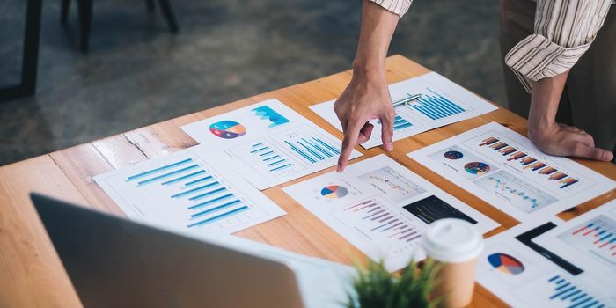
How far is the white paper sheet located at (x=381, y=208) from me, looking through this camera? 1569 mm.
